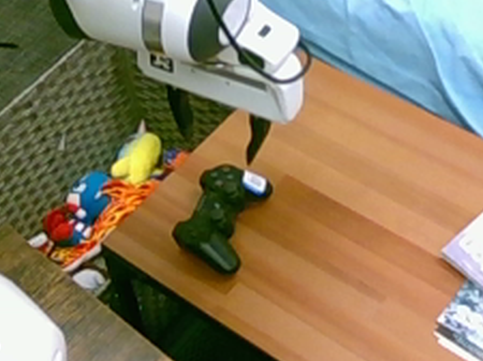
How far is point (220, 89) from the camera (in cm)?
94.9
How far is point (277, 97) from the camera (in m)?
0.91
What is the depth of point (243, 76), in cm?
92.4
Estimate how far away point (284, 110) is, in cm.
92.0
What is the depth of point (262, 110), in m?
0.94
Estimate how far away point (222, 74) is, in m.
0.94
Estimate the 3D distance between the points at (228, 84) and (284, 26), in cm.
9.4
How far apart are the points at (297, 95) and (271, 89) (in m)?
0.03
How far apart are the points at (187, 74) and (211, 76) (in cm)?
3.2
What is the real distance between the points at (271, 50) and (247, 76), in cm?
5.7
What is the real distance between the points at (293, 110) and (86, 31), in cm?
24.6
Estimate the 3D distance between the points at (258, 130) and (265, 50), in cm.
13.1
